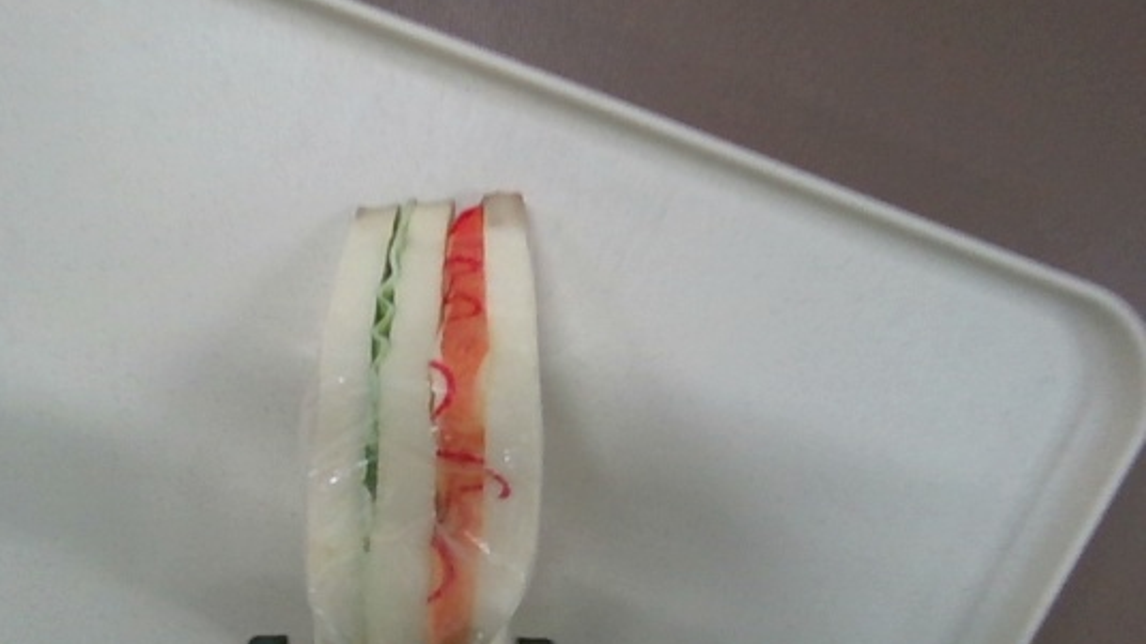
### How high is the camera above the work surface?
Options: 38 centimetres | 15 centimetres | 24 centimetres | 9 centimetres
24 centimetres

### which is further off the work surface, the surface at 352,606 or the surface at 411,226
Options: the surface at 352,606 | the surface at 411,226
the surface at 352,606

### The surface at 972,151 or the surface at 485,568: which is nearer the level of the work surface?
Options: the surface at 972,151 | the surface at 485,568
the surface at 972,151

